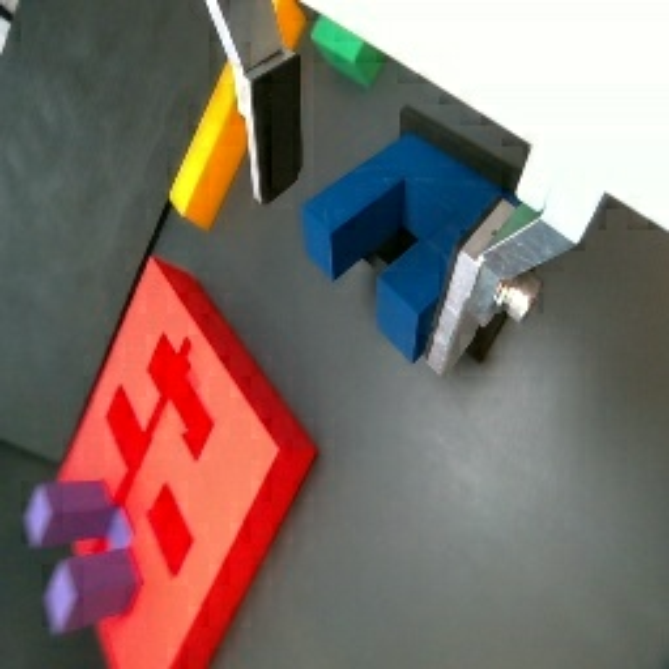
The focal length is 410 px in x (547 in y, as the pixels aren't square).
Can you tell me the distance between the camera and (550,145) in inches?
2.66

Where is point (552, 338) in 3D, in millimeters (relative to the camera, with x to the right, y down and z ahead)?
(143, 0, 258)

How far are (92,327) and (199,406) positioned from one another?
0.220m

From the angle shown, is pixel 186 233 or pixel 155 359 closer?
pixel 155 359

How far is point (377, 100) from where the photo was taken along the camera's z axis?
0.359 metres

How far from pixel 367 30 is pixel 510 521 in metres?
0.243

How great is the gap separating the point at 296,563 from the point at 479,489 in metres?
0.156

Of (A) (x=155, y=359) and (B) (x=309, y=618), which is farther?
(A) (x=155, y=359)

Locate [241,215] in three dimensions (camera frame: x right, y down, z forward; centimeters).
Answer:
(-9.0, -9.7, 43.5)

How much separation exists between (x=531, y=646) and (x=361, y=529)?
0.397 feet

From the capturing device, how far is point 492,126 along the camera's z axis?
29.9 centimetres

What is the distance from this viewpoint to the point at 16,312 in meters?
0.507

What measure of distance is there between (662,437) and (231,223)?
0.385m

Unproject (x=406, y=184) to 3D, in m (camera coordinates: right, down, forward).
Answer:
(0.053, -0.077, 0.274)

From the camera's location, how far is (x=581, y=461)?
240 mm

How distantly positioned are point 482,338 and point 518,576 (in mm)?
113

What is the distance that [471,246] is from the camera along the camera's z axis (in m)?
0.106

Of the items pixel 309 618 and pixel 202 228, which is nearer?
pixel 309 618

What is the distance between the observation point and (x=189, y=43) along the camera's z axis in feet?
1.536

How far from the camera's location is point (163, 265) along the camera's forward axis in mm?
423

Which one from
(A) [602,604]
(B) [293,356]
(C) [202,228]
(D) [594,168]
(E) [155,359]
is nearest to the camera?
(D) [594,168]

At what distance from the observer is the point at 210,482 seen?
12.96 inches

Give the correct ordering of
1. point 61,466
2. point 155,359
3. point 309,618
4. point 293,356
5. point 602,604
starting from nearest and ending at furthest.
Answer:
point 602,604 < point 309,618 < point 293,356 < point 155,359 < point 61,466
